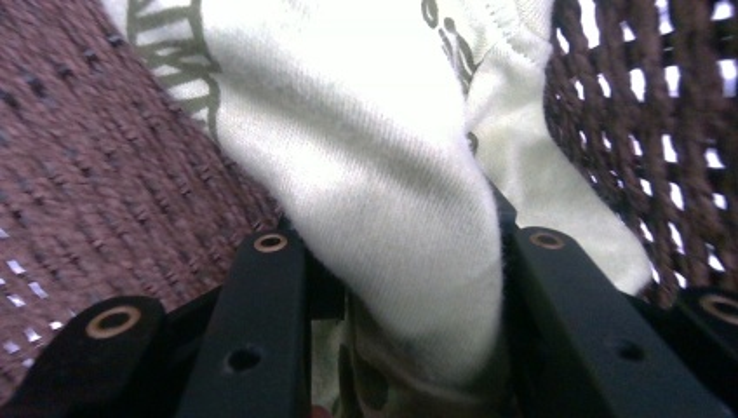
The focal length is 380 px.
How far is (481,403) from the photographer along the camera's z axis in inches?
3.09

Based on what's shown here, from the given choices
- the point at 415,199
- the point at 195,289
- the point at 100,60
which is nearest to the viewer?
the point at 415,199

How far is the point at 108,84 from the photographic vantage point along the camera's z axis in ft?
0.438

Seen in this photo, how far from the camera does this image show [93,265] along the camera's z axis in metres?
0.151

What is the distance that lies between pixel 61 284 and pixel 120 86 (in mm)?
85

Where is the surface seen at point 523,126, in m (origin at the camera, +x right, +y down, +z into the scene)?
(0.062, -0.034, 0.153)

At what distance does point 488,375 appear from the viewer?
7.8 cm

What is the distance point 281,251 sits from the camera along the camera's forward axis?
78mm

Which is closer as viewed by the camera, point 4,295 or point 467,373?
point 467,373

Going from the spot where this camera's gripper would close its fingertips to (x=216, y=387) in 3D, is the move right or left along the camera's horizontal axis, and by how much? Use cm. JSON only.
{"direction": "left", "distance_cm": 2.4}

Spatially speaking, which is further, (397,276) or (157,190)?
(157,190)

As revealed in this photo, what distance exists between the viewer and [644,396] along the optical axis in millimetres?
46

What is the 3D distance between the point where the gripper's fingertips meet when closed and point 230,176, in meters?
0.071

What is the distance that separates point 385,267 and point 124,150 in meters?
0.121

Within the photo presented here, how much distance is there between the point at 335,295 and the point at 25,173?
135 mm

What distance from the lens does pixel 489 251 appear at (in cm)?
7.5

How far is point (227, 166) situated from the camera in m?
0.146

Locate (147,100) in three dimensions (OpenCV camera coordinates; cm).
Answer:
(-8.1, -4.0, 13.6)

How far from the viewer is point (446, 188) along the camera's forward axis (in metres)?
0.069

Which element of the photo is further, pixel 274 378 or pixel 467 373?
pixel 467 373

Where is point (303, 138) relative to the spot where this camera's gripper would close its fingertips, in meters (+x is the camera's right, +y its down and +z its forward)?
(-0.017, -0.008, -0.038)

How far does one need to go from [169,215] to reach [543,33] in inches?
6.27

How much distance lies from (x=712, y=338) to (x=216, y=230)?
0.149m

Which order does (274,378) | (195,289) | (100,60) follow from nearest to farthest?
1. (274,378)
2. (100,60)
3. (195,289)

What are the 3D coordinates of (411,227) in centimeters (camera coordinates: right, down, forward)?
(0.8, 0.3, 7.0)

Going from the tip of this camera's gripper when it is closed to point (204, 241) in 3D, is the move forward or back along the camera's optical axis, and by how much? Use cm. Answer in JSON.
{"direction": "forward", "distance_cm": 4.5}
